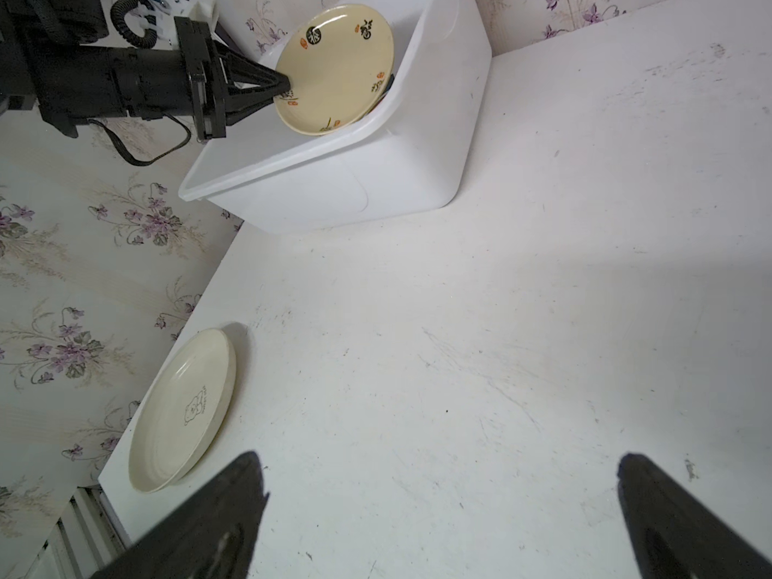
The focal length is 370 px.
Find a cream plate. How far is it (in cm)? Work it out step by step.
Location: (337, 57)
Edge pixels: (278, 113), (389, 27)
Apparent span = sqrt((389 - 278)^2 + (113 - 27)^2) = 140 px
True span ≈ 16.0 cm
Distance from the camera = focal length * true span / apparent span = 370 * 16.0 / 140 = 42.3 cm
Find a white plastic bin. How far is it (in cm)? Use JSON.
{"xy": [381, 168], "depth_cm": 37.4}
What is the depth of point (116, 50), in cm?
33.9
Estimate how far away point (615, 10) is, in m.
0.457
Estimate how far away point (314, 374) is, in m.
0.412
